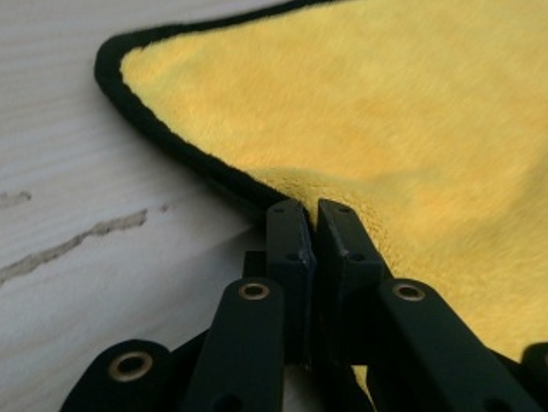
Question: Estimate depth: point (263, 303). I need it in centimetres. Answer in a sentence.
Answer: The distance between the lens and point (263, 303) is 6.7 cm.

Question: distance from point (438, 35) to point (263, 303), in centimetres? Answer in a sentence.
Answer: Point (263, 303) lies at a distance from point (438, 35) of about 22.4 cm.

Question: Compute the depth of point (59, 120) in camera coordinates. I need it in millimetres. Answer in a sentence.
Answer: In this image, the depth of point (59, 120) is roughly 141 mm.

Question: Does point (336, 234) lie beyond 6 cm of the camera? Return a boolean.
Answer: True

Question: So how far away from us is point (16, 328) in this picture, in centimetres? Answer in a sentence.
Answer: In camera coordinates, point (16, 328) has a depth of 10.1 cm.

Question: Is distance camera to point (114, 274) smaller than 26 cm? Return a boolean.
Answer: True

